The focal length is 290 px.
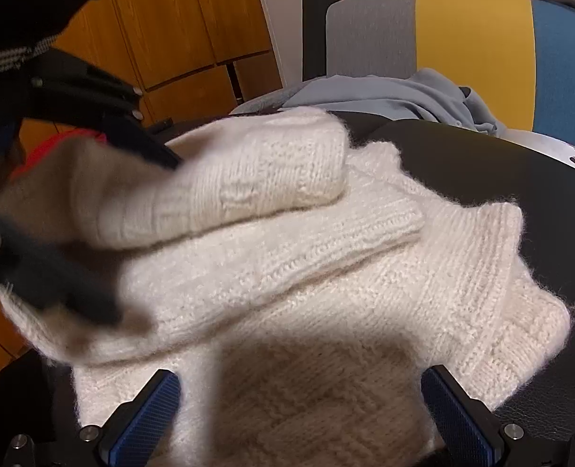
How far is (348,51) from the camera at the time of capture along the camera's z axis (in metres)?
0.896

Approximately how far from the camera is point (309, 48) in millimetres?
1051

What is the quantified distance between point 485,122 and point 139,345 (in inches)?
33.54

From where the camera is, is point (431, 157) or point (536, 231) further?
point (431, 157)

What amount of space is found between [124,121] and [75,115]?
2.4cm

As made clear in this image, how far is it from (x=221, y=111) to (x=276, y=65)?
1.496ft

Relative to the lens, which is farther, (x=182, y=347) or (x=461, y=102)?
(x=461, y=102)

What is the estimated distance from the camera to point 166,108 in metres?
1.084

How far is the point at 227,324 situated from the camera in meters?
0.115

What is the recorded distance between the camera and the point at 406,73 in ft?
2.558

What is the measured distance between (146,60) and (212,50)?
0.322 meters

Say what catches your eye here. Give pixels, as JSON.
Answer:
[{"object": "cream knitted sweater", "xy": [299, 255]}]

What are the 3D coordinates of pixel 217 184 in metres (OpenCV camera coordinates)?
(-0.035, -0.025, 0.141)

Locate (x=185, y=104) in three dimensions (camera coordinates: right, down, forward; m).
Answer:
(-0.440, -0.582, 1.135)

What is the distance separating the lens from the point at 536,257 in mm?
147

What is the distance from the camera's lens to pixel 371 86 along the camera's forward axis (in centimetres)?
72.4

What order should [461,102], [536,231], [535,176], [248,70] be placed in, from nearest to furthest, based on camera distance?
[536,231] → [535,176] → [461,102] → [248,70]

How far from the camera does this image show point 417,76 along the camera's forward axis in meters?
0.715
